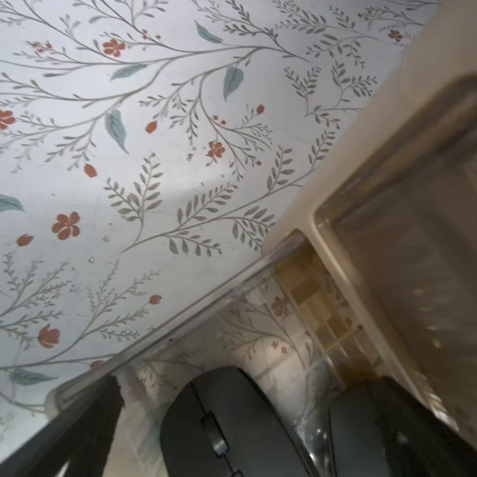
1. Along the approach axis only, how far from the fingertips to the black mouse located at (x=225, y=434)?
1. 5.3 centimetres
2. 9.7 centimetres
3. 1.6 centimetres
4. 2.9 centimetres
3.
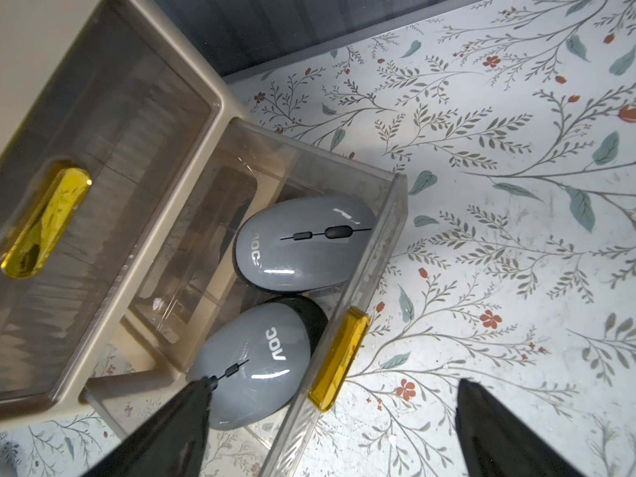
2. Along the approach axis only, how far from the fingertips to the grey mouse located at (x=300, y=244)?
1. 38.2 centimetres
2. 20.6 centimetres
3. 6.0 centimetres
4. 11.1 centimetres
4.
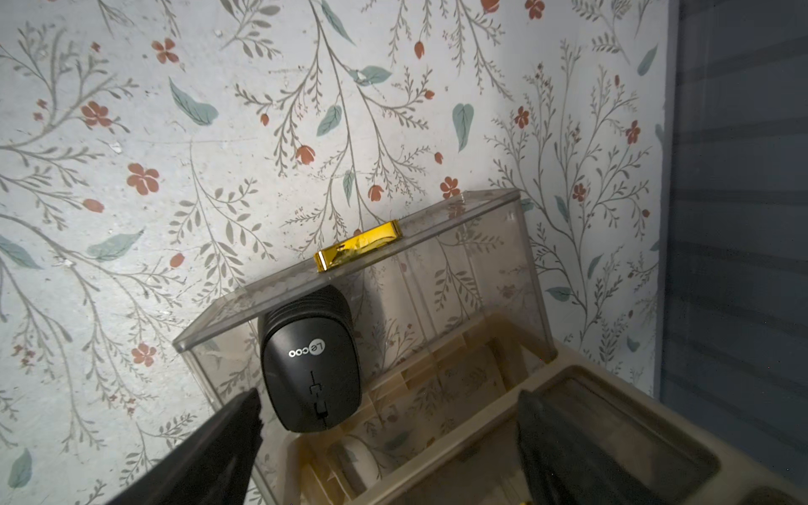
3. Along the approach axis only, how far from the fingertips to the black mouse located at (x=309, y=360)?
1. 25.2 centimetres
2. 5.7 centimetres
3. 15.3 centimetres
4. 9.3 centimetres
2.
